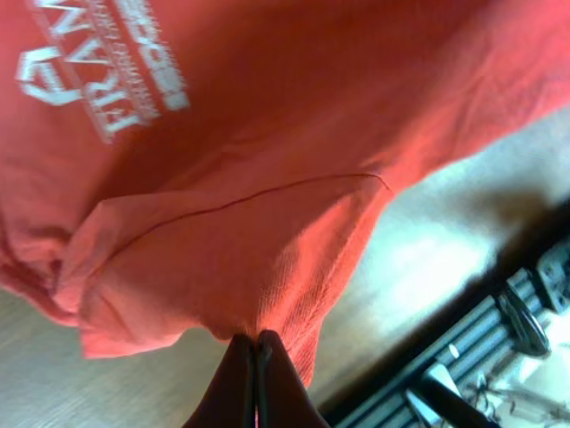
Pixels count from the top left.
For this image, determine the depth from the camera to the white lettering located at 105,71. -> ~26.1 centimeters
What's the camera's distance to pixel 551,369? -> ~40.6 centimeters
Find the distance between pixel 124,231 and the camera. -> ~26.3 centimeters
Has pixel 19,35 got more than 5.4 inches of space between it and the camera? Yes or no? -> yes
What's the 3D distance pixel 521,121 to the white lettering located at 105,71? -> ~36.8 centimeters
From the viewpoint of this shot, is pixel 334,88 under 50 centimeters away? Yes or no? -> yes
